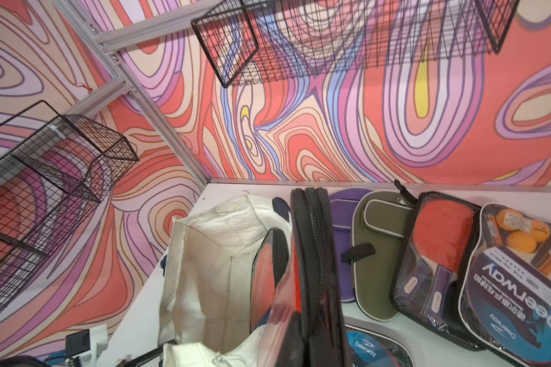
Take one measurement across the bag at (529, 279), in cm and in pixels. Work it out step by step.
Real span ≈ 24.8 cm
Opposite edges: (516, 365), (539, 220)
Span in the image = √((539 - 516)² + (365 - 220)²) = 147 px
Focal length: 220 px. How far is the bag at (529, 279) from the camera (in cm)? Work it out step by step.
Depth = focal length × real span / span in the image = 220 × 24.8 / 147 = 37.1 cm
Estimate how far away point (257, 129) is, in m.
0.653
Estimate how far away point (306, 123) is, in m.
0.592
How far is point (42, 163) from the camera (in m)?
0.468
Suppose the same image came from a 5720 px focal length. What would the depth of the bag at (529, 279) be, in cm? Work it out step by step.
Depth = focal length × real span / span in the image = 5720 × 24.8 / 147 = 965.0 cm
